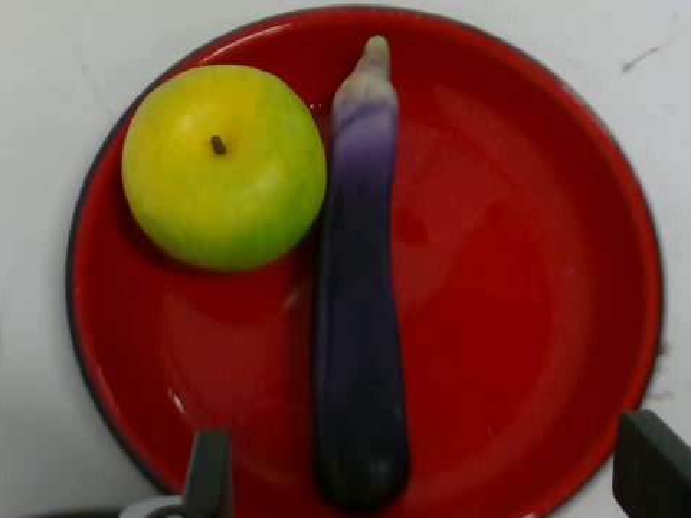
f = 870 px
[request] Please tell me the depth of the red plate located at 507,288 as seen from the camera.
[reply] About 14.7 inches.
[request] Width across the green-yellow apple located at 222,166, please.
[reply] About 3.1 inches.
